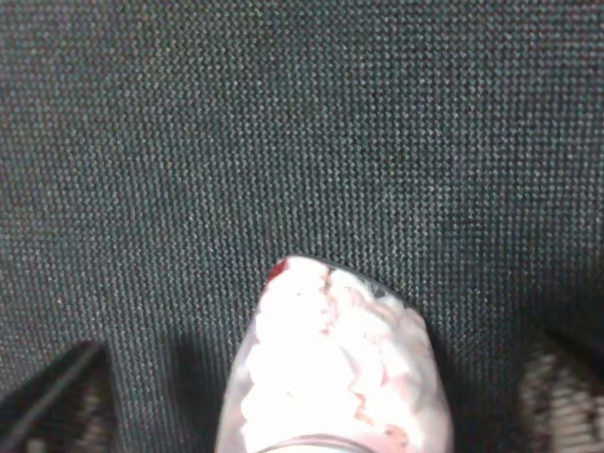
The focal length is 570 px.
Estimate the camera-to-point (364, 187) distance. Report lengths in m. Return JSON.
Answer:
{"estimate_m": 0.135}
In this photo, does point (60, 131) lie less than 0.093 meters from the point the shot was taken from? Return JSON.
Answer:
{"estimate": false}
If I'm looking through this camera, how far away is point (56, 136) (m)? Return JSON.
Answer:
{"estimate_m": 0.138}
